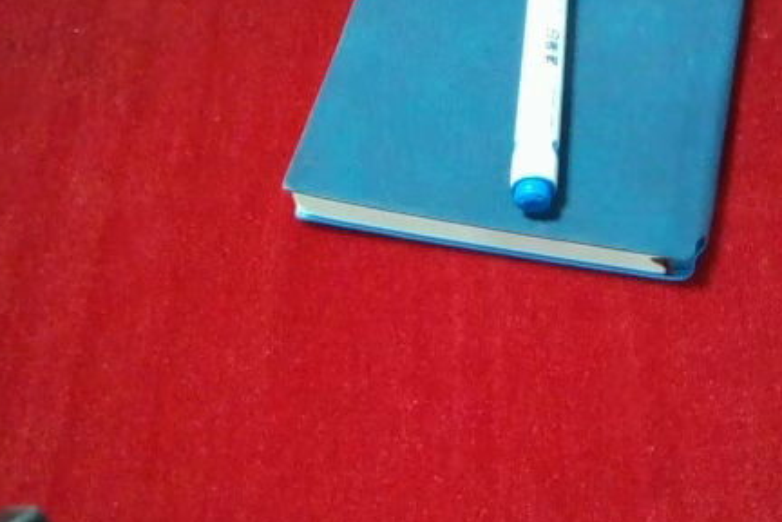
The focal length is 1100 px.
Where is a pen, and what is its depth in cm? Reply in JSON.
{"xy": [545, 19], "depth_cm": 42.5}
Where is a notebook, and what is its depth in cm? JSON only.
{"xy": [404, 145], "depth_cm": 41.5}
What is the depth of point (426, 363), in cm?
38.7
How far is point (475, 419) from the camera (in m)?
0.374
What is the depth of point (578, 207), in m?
0.398
